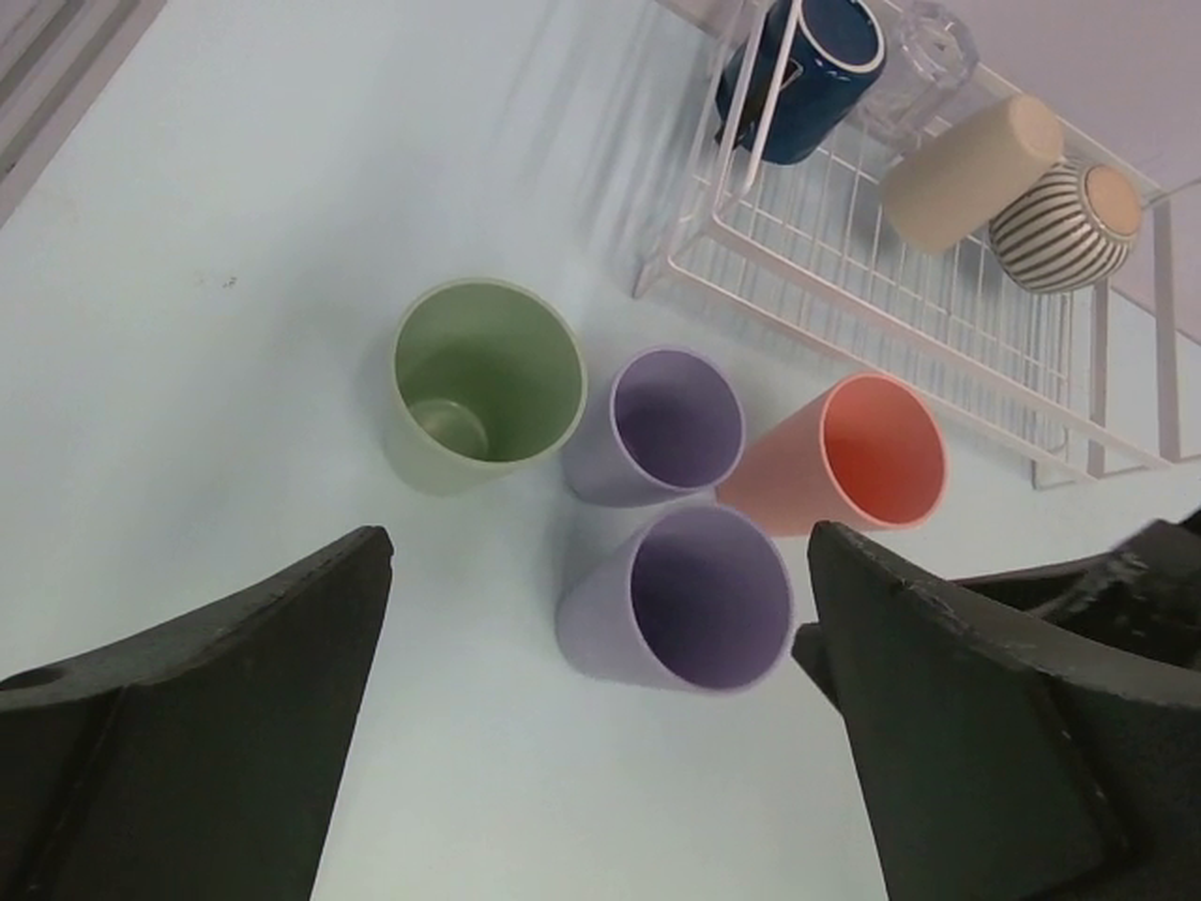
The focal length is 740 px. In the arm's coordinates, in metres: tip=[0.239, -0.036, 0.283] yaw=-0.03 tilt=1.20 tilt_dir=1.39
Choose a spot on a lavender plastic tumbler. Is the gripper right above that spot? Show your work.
Lavender plastic tumbler: pixel (661, 436)
Going straight down, the gripper lands at: (412, 626)
Offset right in the picture ≈ 0.138 m
Offset up in the picture ≈ 0.115 m
Picture right, in the arm's axes = (cos(yaw), sin(yaw)) = (cos(-0.03), sin(-0.03)) = (1.000, -0.030)
Picture up, in the arm's axes = (-sin(yaw), cos(yaw)) = (0.030, 1.000)
Move = offset right × picture right + offset up × picture up = 0.138 × (1.000, -0.030) + 0.115 × (0.030, 1.000) = (0.141, 0.111) m
Target = tip + move = (0.239, -0.036) + (0.141, 0.111) = (0.380, 0.075) m
Distance to move = √(0.141² + 0.111²) = 0.179 m
Lined up (within 0.02 m)? 0.179 ≥ 0.02, so no
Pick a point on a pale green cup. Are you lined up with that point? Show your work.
Pale green cup: pixel (490, 376)
Going straight down, the gripper lands at: (412, 626)
Offset right in the picture ≈ 0.027 m
Offset up in the picture ≈ 0.132 m
Picture right, in the arm's axes = (cos(yaw), sin(yaw)) = (cos(-0.03), sin(-0.03)) = (1.000, -0.030)
Picture up, in the arm's axes = (-sin(yaw), cos(yaw)) = (0.030, 1.000)
Move = offset right × picture right + offset up × picture up = 0.027 × (1.000, -0.030) + 0.132 × (0.030, 1.000) = (0.031, 0.131) m
Target = tip + move = (0.239, -0.036) + (0.031, 0.131) = (0.270, 0.095) m
Distance to move = √(0.031² + 0.131²) = 0.135 m
Lined up (within 0.02 m)? 0.135 ≥ 0.02, so no
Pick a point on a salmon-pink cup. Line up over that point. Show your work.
Salmon-pink cup: pixel (856, 458)
Going straight down, the gripper lands at: (412, 626)
Offset right in the picture ≈ 0.255 m
Offset up in the picture ≈ 0.104 m
Picture right, in the arm's axes = (cos(yaw), sin(yaw)) = (cos(-0.03), sin(-0.03)) = (1.000, -0.030)
Picture up, in the arm's axes = (-sin(yaw), cos(yaw)) = (0.030, 1.000)
Move = offset right × picture right + offset up × picture up = 0.255 × (1.000, -0.030) + 0.104 × (0.030, 1.000) = (0.258, 0.096) m
Target = tip + move = (0.239, -0.036) + (0.258, 0.096) = (0.497, 0.060) m
Distance to move = √(0.258² + 0.096²) = 0.275 m
Already lined up (within 0.02 m)? 0.275 ≥ 0.02, so no
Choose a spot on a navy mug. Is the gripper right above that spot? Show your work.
Navy mug: pixel (836, 55)
Going straight down, the gripper lands at: (412, 626)
Offset right in the picture ≈ 0.218 m
Offset up in the picture ≈ 0.348 m
Picture right, in the arm's axes = (cos(yaw), sin(yaw)) = (cos(-0.03), sin(-0.03)) = (1.000, -0.030)
Picture up, in the arm's axes = (-sin(yaw), cos(yaw)) = (0.030, 1.000)
Move = offset right × picture right + offset up × picture up = 0.218 × (1.000, -0.030) + 0.348 × (0.030, 1.000) = (0.228, 0.341) m
Target = tip + move = (0.239, -0.036) + (0.228, 0.341) = (0.467, 0.305) m
Distance to move = √(0.228² + 0.341²) = 0.410 m
Lined up (within 0.02 m)? 0.410 ≥ 0.02, so no
